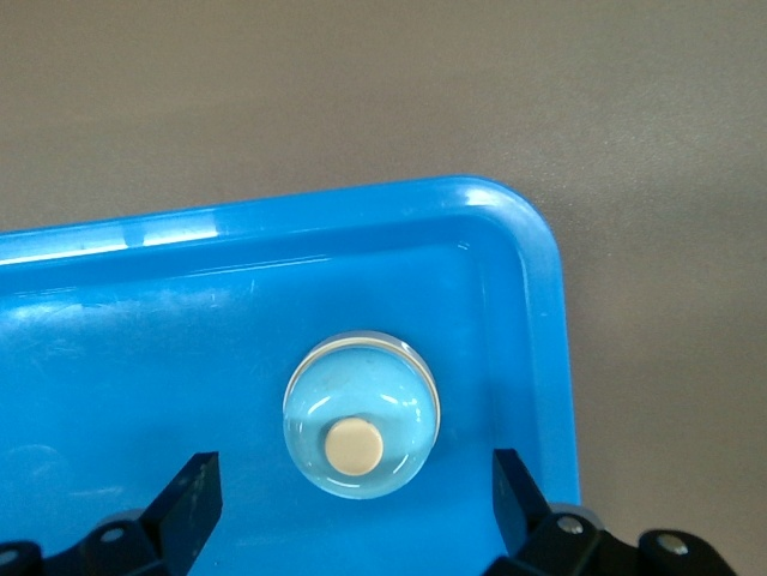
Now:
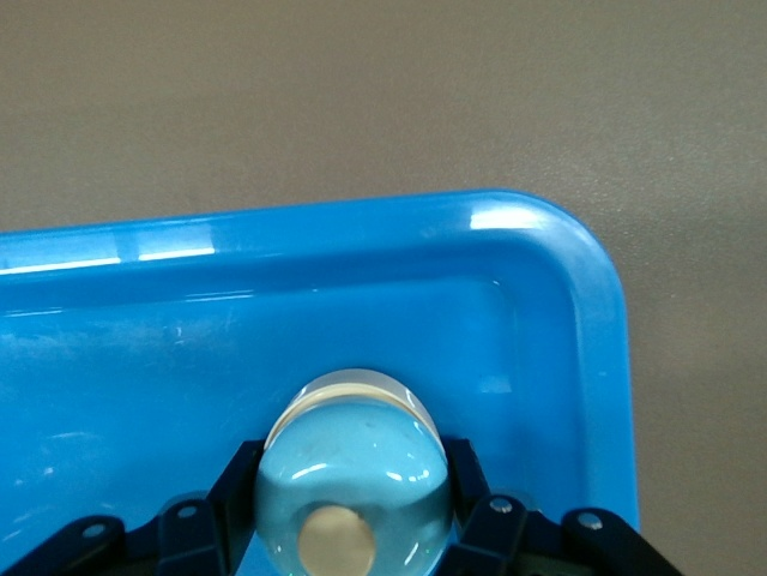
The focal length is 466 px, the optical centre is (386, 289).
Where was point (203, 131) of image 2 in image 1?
[223, 133]
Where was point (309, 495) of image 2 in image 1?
[330, 414]
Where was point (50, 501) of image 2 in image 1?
[118, 436]
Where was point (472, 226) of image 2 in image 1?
[443, 204]
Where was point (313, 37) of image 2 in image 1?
[310, 52]
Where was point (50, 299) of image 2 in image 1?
[110, 275]
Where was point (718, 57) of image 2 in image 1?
[642, 57]
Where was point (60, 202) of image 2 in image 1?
[110, 196]
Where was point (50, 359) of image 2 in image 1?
[110, 324]
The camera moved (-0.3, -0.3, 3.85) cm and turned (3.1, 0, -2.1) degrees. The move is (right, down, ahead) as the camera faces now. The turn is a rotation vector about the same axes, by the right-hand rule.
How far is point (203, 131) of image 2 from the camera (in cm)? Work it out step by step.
Same point in image 1: (223, 133)
Lens distortion: small
Without the rotation = (223, 133) rotated by (-3.1, 0, 2.1) degrees = (231, 155)
Parallax in x = 231 − 203 = 28 px
Pixels from centre = 231 − 386 = -155 px
Depth = (focal length × move right − pixels from centre × move ahead) ÷ parallax = (466 × (-0.3) − (-155) × 3.85) ÷ 28 = (-139.8 − (-596.75)) ÷ 28 = 456.95 ÷ 28 = 16.3 cm
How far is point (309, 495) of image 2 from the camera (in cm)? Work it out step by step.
Same point in image 1: (330, 414)
Lens distortion: small
Without the rotation = (330, 414) rotated by (-3.1, 0, 2.1) degrees = (324, 439)
Parallax in y = 439 − 495 = -56 px
Pixels from centre = 439 − 289 = 150 px
Depth = (focal length × move down − pixels from centre × move ahead) ÷ parallax = (466 × (-0.3) − 150 × 3.85) ÷ (-56) = (-139.8 − 577.5) ÷ (-56) = -717.3 ÷ (-56) = 12.8 cm
